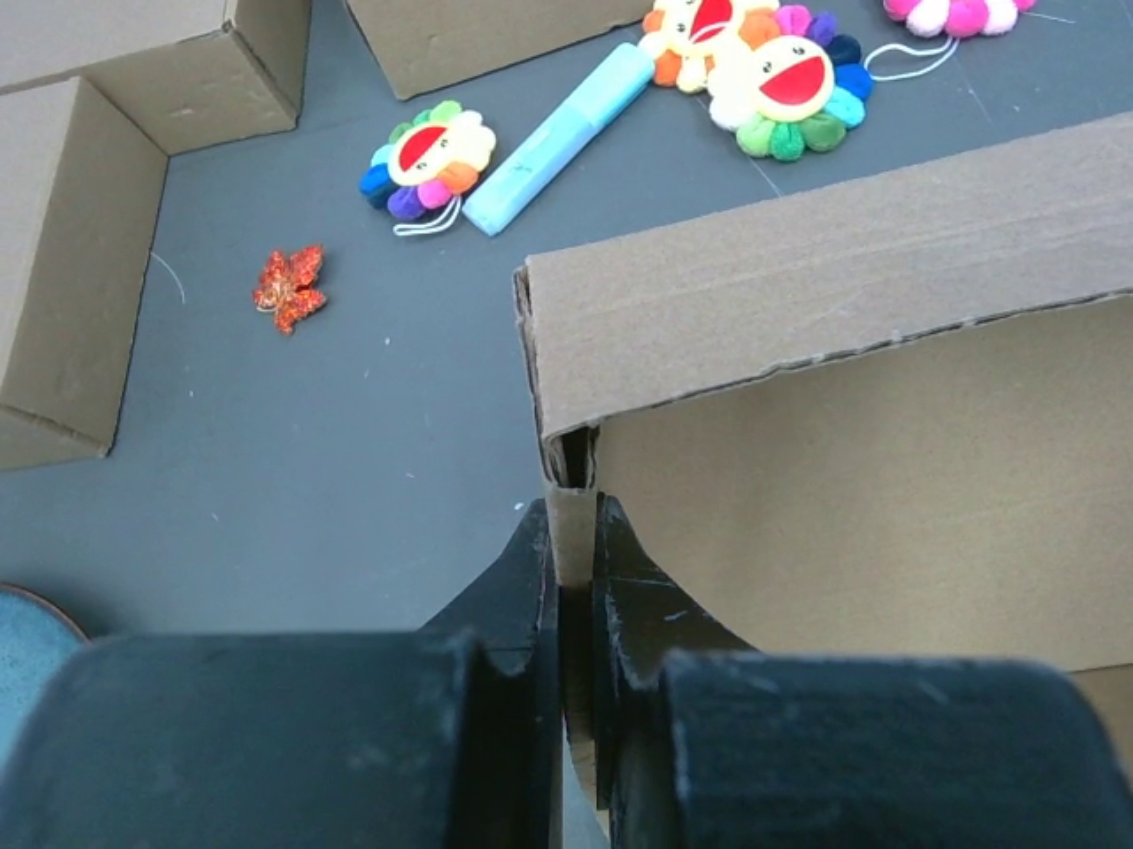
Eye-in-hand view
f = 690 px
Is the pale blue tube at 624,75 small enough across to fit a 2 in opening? yes
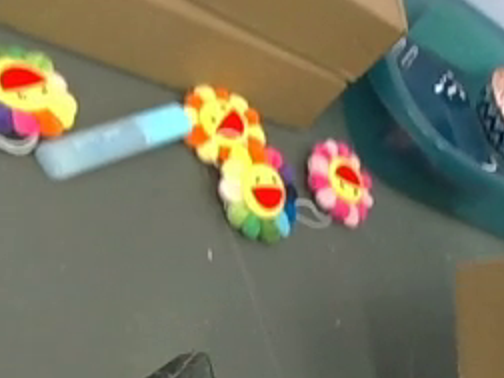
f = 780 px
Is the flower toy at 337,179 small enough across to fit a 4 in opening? yes
